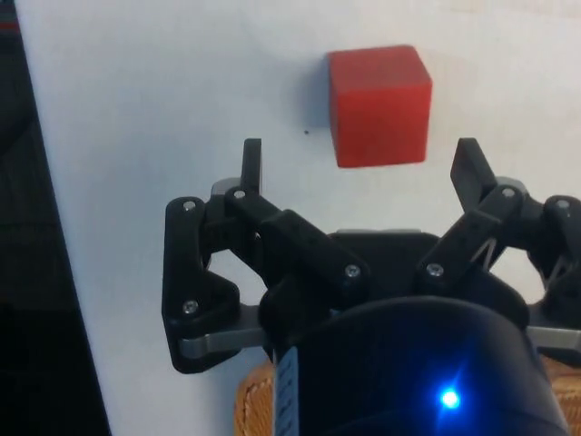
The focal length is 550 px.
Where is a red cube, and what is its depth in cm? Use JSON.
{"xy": [379, 105], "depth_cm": 28.2}
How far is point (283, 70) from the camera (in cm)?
32.6
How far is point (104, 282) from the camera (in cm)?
42.4
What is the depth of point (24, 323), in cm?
154.9
